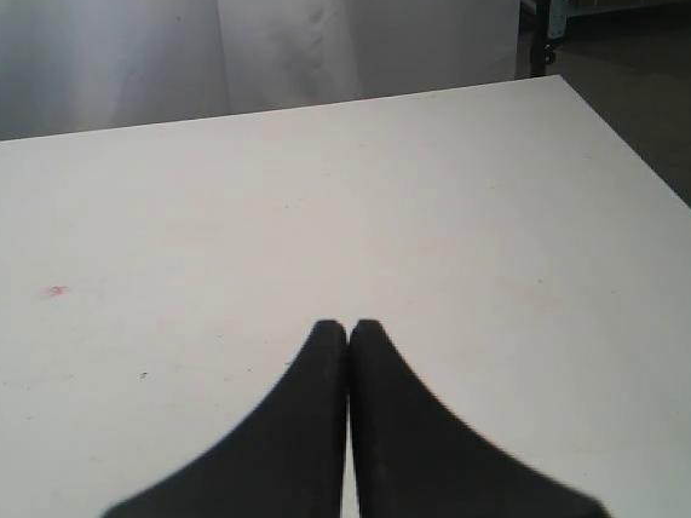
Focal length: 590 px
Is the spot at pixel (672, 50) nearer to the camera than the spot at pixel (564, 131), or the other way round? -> the spot at pixel (564, 131)
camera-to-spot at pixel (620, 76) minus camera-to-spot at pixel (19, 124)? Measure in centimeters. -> around 153.7cm
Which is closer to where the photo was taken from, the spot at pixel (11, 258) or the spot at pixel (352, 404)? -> the spot at pixel (352, 404)
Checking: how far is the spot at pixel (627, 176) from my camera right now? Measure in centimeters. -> around 49.1cm
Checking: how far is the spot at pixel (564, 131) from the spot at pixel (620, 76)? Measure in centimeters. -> around 211.3cm
